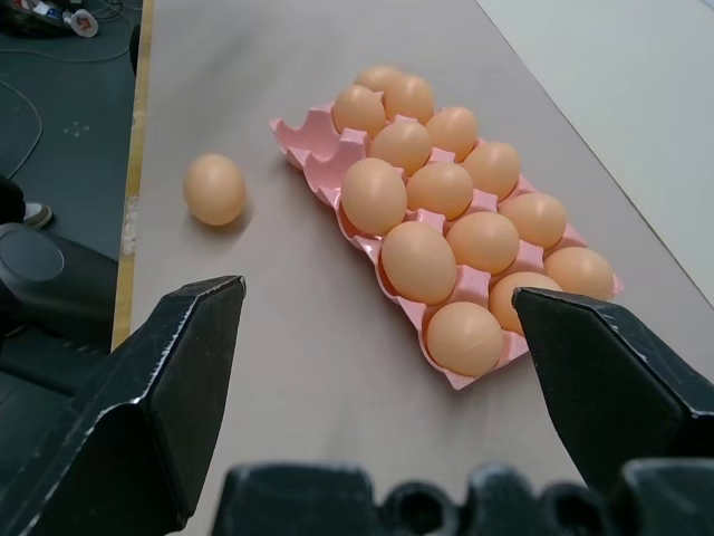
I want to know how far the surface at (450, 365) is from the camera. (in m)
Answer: 0.227 metres
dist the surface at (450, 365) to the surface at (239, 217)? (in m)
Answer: 0.171 metres
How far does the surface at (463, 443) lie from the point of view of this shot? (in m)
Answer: 0.228 metres
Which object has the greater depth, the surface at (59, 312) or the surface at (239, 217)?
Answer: the surface at (59, 312)
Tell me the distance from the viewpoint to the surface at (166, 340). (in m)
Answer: 0.065 metres
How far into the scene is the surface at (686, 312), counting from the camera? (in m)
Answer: 0.302 metres
